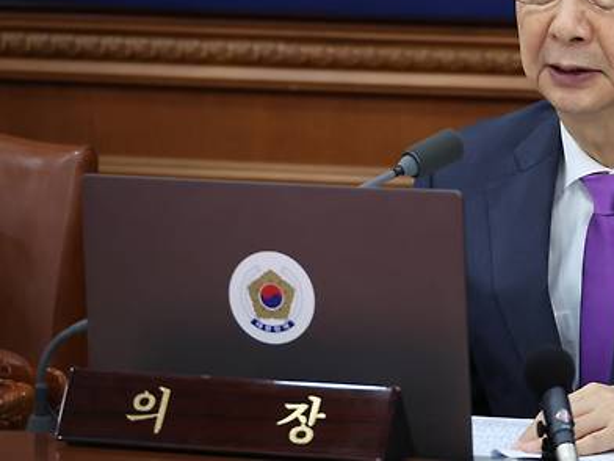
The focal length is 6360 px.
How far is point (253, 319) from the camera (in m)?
5.213
